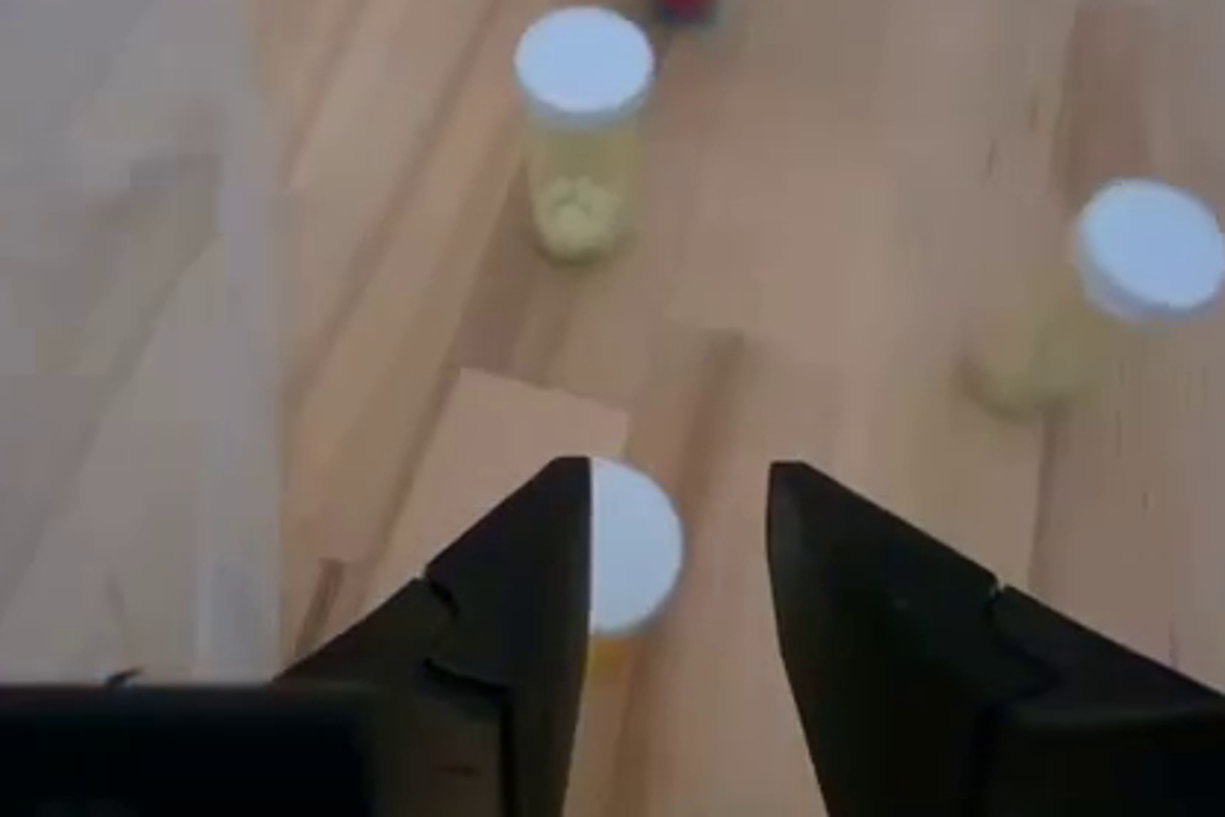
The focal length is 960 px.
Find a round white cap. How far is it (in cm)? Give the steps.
Location: (633, 511)
Edge pixels: (637, 473), (637, 626)
Apparent span = 626 - 473 = 153 px
Actual span ~ 2.4 cm
Distance from the camera = focal length * actual span / apparent span = 960 * 2.4 / 153 = 15.1 cm
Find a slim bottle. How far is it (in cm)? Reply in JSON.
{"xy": [1143, 278], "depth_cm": 17.2}
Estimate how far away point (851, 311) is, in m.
0.237
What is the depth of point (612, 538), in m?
0.149
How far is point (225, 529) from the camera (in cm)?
20.5
